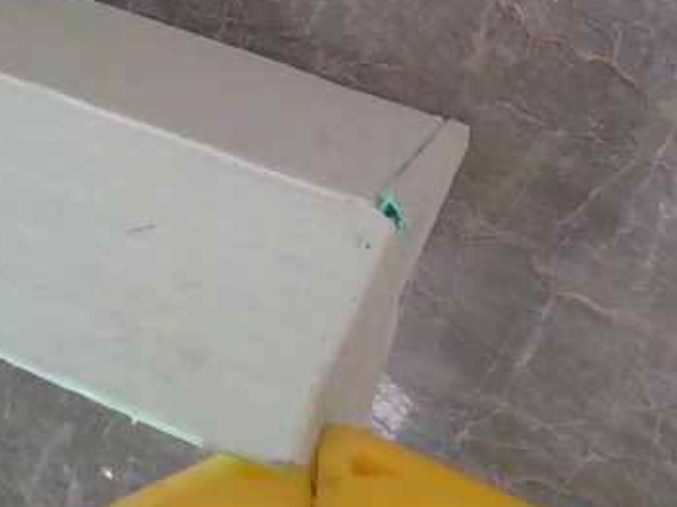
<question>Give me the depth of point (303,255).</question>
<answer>It's roughly 9.5 cm from the lens.</answer>
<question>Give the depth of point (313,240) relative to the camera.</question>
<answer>Somewhere near 9.6 cm.</answer>
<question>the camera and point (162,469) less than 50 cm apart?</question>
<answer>yes</answer>
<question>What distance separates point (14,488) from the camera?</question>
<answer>Around 27.7 cm.</answer>
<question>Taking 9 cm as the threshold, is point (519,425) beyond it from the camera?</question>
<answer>yes</answer>
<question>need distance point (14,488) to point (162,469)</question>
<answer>About 6.3 cm apart.</answer>
